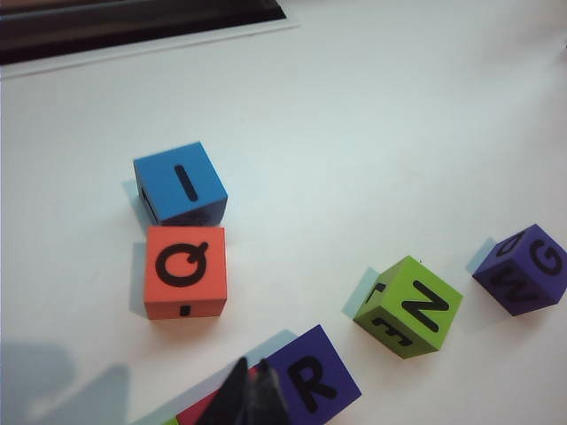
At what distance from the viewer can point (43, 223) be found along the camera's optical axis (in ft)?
0.980

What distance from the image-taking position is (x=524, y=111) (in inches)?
19.67

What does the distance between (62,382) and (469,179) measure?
15.82 inches

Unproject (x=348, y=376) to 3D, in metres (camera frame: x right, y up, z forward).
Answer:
(0.036, -0.104, 0.256)

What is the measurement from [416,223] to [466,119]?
165mm

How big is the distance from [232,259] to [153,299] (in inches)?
3.39

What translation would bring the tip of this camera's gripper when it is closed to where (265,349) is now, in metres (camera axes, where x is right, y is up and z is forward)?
(-0.010, -0.063, 0.205)

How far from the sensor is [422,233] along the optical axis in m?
0.381

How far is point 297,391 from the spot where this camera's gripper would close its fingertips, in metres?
0.166

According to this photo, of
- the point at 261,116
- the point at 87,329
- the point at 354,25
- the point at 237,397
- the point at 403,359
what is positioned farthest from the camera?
the point at 354,25

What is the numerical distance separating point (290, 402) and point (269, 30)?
0.378m

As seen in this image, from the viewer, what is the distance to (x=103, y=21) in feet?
1.292

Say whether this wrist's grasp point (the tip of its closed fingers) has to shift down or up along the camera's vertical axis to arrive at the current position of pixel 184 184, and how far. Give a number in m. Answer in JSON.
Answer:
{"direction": "up", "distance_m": 0.059}

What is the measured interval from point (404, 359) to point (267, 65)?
1.026 feet

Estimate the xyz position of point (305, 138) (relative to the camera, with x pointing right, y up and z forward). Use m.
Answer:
(0.014, 0.074, 0.395)

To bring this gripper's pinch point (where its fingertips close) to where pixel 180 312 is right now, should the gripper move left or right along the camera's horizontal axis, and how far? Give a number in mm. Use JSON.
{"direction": "left", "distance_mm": 67}

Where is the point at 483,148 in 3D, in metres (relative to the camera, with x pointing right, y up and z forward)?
(0.215, 0.073, 0.452)

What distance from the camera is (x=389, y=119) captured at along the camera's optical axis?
43.5cm

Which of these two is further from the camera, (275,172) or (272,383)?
(275,172)

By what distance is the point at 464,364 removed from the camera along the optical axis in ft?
1.098

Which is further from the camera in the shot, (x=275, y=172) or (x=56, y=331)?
(x=275, y=172)

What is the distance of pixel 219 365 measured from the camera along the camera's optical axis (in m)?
0.287

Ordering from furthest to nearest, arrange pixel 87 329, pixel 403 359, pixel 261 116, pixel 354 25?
pixel 354 25 → pixel 261 116 → pixel 403 359 → pixel 87 329

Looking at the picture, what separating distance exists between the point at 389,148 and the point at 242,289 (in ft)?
0.708

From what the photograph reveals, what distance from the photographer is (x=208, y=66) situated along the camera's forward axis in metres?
0.403

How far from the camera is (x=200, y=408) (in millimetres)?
229

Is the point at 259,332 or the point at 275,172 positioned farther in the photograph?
the point at 275,172
